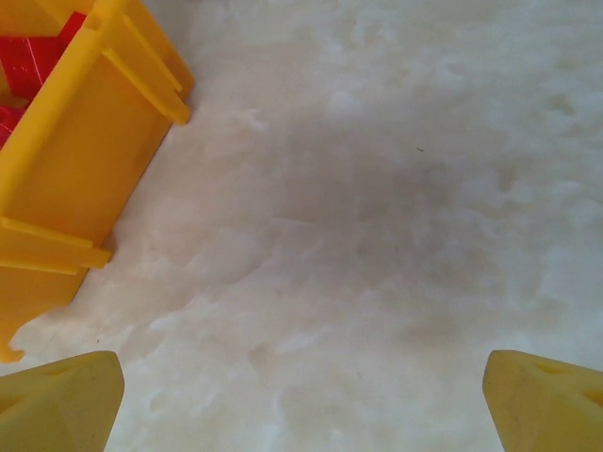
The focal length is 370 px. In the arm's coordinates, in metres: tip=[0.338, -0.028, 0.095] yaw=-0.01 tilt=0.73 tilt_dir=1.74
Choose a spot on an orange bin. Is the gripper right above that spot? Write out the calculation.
Orange bin: at (76, 160)
Going straight down, the gripper lands at: (331, 350)
Error right in the image ≈ -0.101 m
Error up in the image ≈ 0.080 m
Image right, in the arm's axes = (cos(yaw), sin(yaw)) = (cos(-0.01), sin(-0.01)) = (1.000, -0.010)
Image up, in the arm's axes = (-sin(yaw), cos(yaw)) = (0.010, 1.000)
Move = error right * image right + error up * image up = -0.101 * (1.000, -0.010) + 0.080 * (0.010, 1.000) = (-0.100, 0.081) m
Goal = tip + move = (0.338, -0.028) + (-0.100, 0.081) = (0.238, 0.053) m
Distance to move = sqrt((-0.100)^2 + 0.081^2) = 0.129 m
Lined up (within 0.02 m)? 0.129 >= 0.02, so no
